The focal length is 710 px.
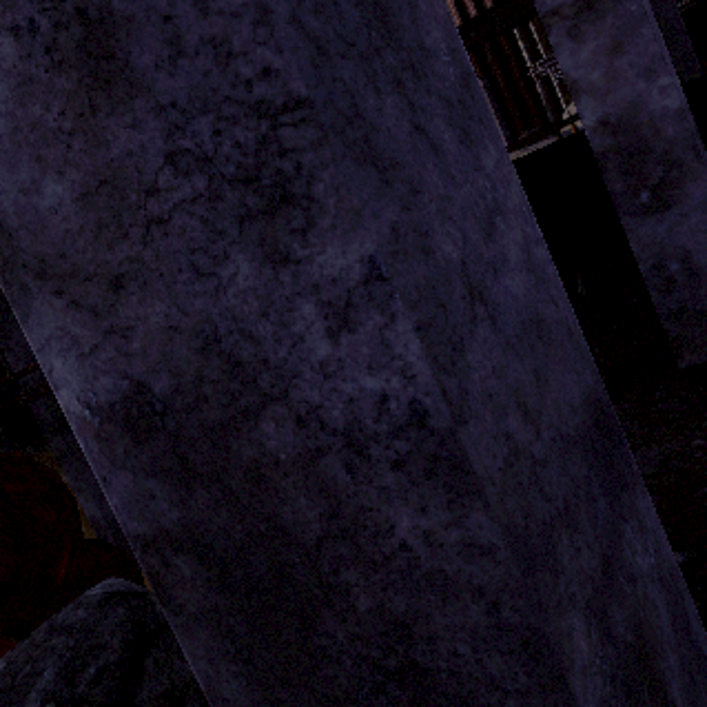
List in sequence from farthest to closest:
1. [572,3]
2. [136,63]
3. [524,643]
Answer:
[572,3] > [524,643] > [136,63]

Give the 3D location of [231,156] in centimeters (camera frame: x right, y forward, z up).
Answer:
(-14, 78, 22)

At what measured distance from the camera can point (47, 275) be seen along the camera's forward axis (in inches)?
38.3

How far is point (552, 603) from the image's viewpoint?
2.84ft

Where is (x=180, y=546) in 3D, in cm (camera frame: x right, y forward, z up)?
(-26, 105, -29)

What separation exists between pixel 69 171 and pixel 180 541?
1.82ft

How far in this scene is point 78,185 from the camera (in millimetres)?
889

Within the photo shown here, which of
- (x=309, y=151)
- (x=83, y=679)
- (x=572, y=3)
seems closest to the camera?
(x=309, y=151)

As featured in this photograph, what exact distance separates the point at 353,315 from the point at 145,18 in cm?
41

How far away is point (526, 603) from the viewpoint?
83 cm

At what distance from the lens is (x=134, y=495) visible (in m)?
1.06

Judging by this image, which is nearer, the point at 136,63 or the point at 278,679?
the point at 136,63

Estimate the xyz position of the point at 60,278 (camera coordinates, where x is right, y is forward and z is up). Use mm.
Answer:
(-416, 963, 107)

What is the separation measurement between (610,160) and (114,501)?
5.01 m

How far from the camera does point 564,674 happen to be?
84 centimetres

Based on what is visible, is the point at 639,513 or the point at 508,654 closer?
the point at 508,654

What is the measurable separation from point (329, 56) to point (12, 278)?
0.58m

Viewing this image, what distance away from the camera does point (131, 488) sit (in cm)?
105

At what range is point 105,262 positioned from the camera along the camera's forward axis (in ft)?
3.01

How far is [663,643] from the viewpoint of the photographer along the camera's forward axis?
1178 millimetres

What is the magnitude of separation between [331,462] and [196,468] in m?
0.22

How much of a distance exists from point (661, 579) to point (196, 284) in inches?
37.0

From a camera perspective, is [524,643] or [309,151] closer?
[309,151]
